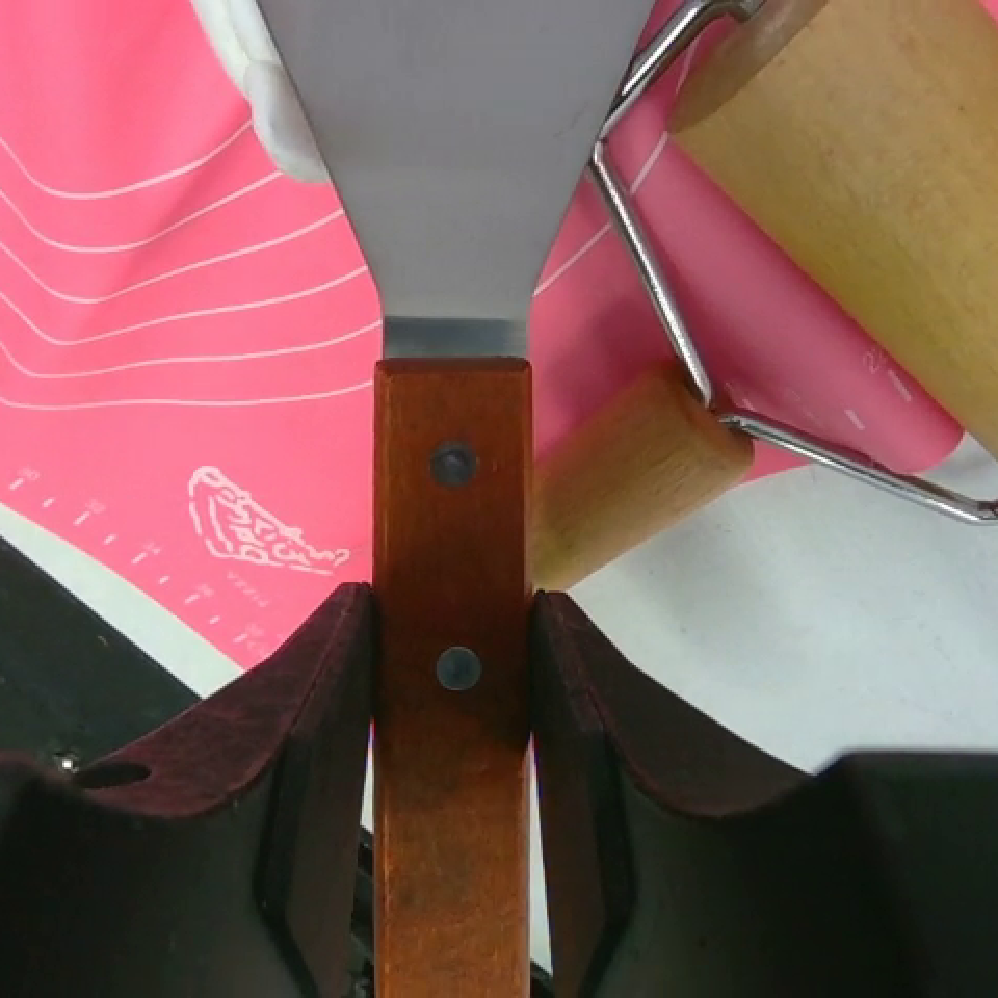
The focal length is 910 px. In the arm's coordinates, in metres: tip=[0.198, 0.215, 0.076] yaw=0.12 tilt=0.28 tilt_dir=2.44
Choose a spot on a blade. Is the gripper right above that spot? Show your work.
Blade: at (454, 88)
Going straight down, the gripper lands at: (451, 607)
Error right in the picture ≈ -0.001 m
Error up in the picture ≈ 0.078 m
Picture right, in the arm's axes = (cos(yaw), sin(yaw)) = (cos(0.12), sin(0.12)) = (0.993, 0.120)
Picture up, in the arm's axes = (-sin(yaw), cos(yaw)) = (-0.120, 0.993)
Move = error right * picture right + error up * picture up = -0.001 * (0.993, 0.120) + 0.078 * (-0.120, 0.993) = (-0.010, 0.077) m
Target = tip + move = (0.198, 0.215) + (-0.010, 0.077) = (0.188, 0.292) m
Length of the move = sqrt((-0.010)^2 + 0.077^2) = 0.078 m
Lined up (within 0.02 m)? 0.078 >= 0.02, so no
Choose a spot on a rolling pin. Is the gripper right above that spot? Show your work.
Rolling pin: at (870, 119)
Going straight down, the gripper lands at: (451, 607)
Error right in the picture ≈ 0.051 m
Error up in the picture ≈ 0.072 m
Picture right, in the arm's axes = (cos(yaw), sin(yaw)) = (cos(0.12), sin(0.12)) = (0.993, 0.120)
Picture up, in the arm's axes = (-sin(yaw), cos(yaw)) = (-0.120, 0.993)
Move = error right * picture right + error up * picture up = 0.051 * (0.993, 0.120) + 0.072 * (-0.120, 0.993) = (0.042, 0.078) m
Target = tip + move = (0.198, 0.215) + (0.042, 0.078) = (0.240, 0.293) m
Length of the move = sqrt(0.042^2 + 0.078^2) = 0.089 m
Lined up (within 0.02 m)? 0.089 >= 0.02, so no
